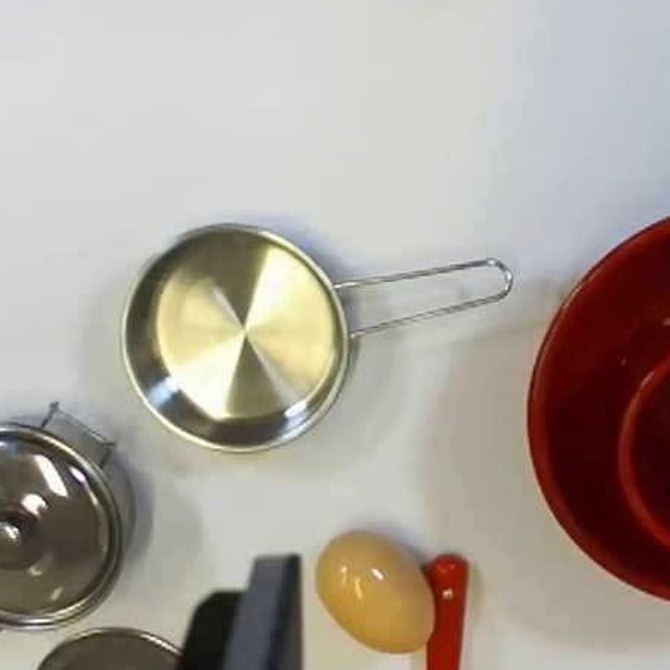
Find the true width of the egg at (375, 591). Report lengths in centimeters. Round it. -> around 4 centimeters
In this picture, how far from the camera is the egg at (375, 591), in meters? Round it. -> around 0.48 meters
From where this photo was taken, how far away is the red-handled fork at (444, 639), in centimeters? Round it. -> around 52 centimeters
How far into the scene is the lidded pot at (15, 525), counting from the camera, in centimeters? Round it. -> around 49 centimeters
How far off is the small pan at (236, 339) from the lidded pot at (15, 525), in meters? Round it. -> around 0.13 meters
